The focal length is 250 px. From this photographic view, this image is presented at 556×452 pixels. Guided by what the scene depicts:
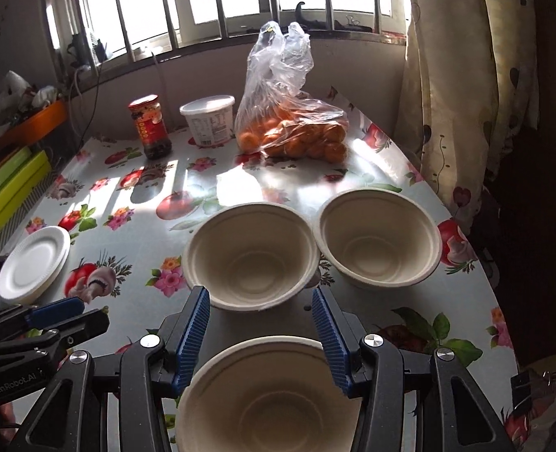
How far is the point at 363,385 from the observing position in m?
0.063

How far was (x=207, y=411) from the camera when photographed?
5.43 inches

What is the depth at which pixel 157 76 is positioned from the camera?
564 mm

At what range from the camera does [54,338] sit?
0.097 m

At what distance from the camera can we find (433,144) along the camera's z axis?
43.3 centimetres

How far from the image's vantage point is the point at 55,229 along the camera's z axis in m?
0.325

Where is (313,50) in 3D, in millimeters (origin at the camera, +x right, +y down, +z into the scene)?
(103, -461, 549)

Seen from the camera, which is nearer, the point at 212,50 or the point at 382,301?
the point at 382,301

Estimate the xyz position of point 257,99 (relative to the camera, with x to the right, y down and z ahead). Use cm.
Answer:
(-3.3, -22.6, 41.4)

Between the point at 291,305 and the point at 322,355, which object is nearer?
the point at 322,355

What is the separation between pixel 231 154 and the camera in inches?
18.65

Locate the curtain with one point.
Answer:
(461, 82)

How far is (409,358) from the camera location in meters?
0.070

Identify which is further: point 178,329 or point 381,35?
point 381,35

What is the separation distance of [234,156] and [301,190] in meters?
0.170

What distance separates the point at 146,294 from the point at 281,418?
19.6 cm

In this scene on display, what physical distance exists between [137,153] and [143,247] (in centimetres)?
36.5

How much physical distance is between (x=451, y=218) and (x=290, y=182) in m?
0.244
